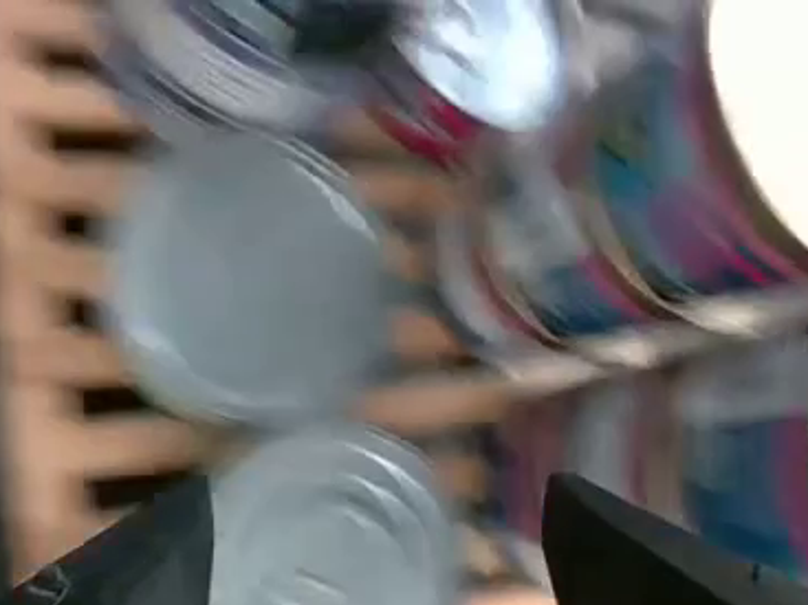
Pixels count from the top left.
Is the breadth of the lid @ (249, 295) smaller than 20 centimeters? Reply YES or NO. Answer: YES
What's the depth of the tin @ (474, 75) in this frame? Answer: 24.7 centimeters
Pick the farther one: the lid @ (249, 295) or the can @ (758, 172). Answer: the lid
